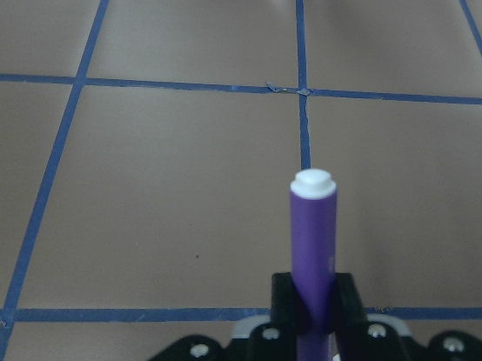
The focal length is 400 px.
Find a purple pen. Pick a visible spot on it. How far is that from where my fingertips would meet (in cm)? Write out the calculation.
Where the fingertips would meet: at (312, 298), depth ≈ 16.0 cm
Purple pen: at (314, 187), depth ≈ 13.2 cm
Ahead = object depth - fingertip depth = 13.2 - 16.0 = -2.8 cm
Right of the fingertips ≈ -0.1 cm
Down from the fingertips ≈ -4.6 cm
Distance = √(ahead² + right² + down²) = √((-2.8)² + (-0.1)² + (-4.6)²) = 5.4 cm
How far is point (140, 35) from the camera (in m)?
0.480
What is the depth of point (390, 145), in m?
0.436
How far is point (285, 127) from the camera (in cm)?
43.4
